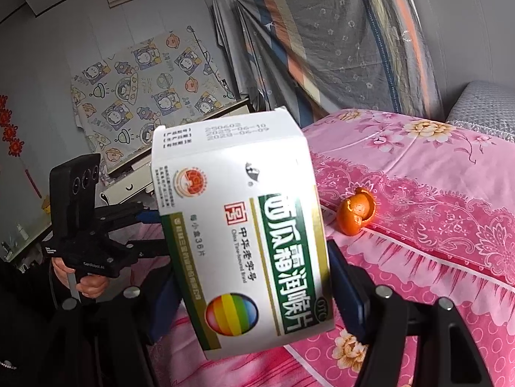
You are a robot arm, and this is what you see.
How much jaw opening does the medicine box require, in centimetres?
~6.3 centimeters

How far into the scene is the medicine box, counting from the camera, in centimetres?
~8.8 centimeters

